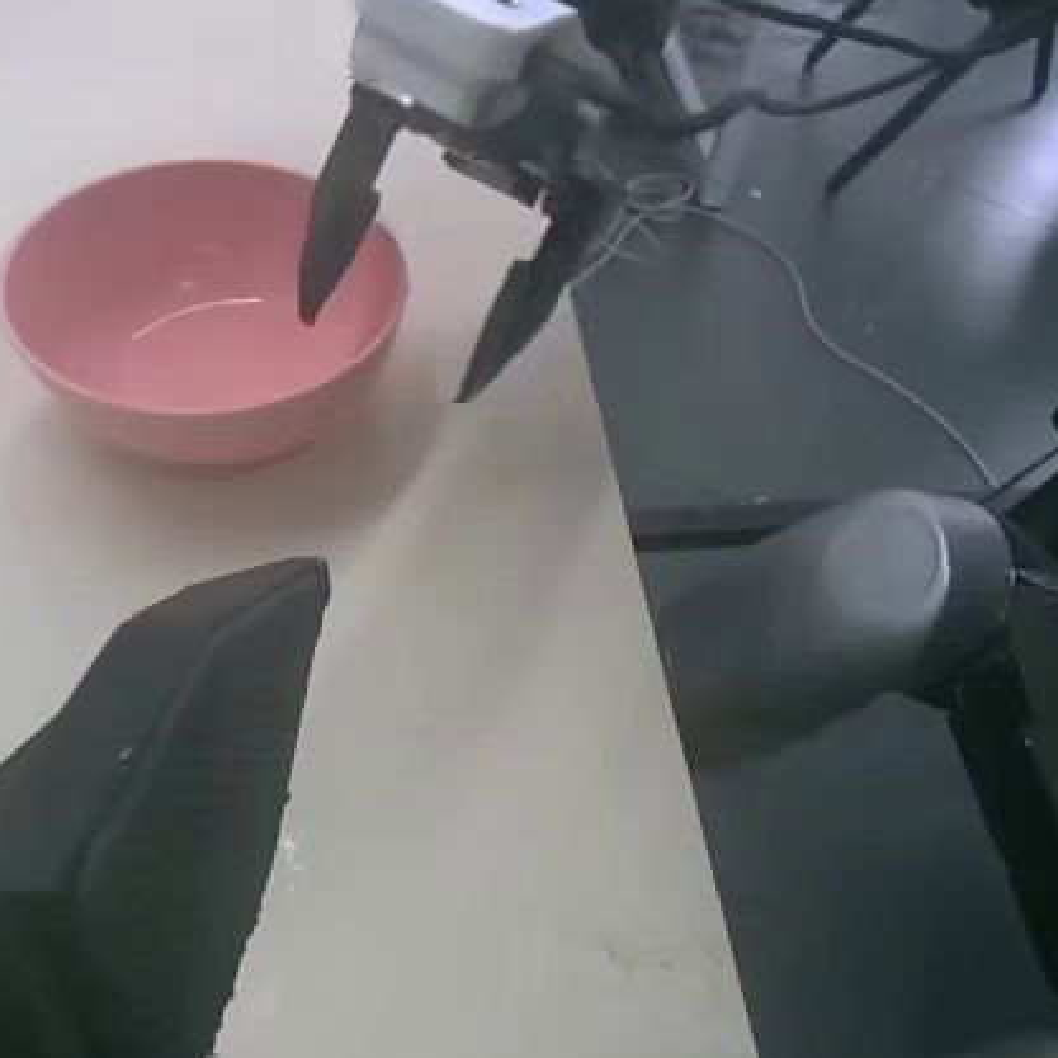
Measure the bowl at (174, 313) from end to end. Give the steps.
True span ≈ 13.0 cm
Opposite edges: (3, 313), (399, 313)
Span in pixels = 399 - 3 = 396 px
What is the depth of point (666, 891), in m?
0.302
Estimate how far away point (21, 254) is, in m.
0.338
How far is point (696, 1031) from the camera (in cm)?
28.0
